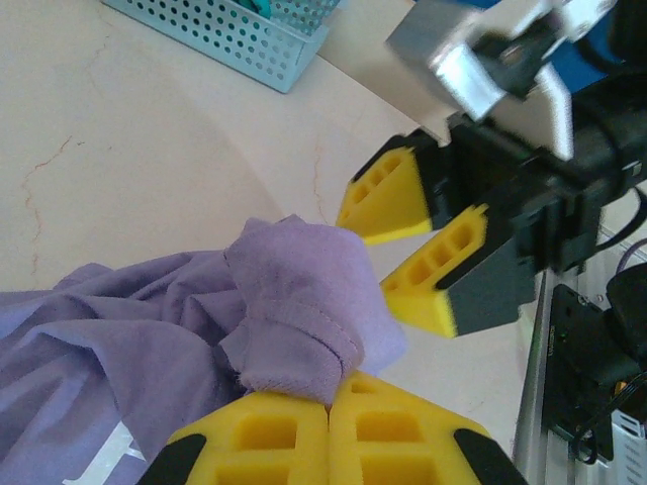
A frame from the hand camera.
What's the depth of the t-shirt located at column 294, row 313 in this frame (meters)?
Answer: 0.084 m.
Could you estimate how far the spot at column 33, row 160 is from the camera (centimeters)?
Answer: 33.7 cm.
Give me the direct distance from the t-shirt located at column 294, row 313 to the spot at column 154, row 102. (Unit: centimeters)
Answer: 42.8 cm.
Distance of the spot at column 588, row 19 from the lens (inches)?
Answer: 5.3 in.
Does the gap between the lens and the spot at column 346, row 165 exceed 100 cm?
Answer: No.
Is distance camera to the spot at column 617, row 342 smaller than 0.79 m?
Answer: Yes.
